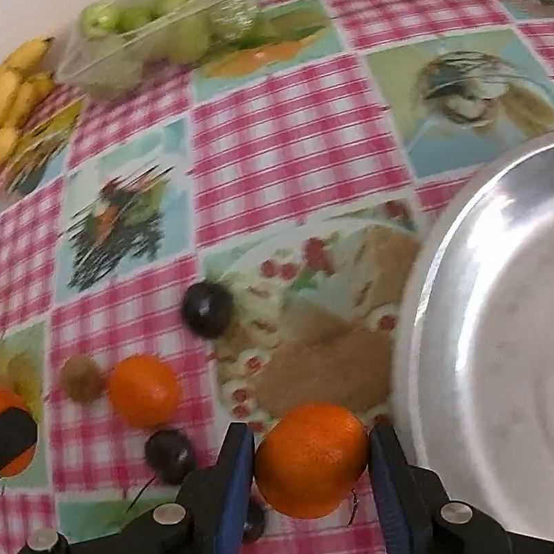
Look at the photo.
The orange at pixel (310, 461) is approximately 1.1 inches in width.
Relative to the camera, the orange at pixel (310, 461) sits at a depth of 4.4 inches.
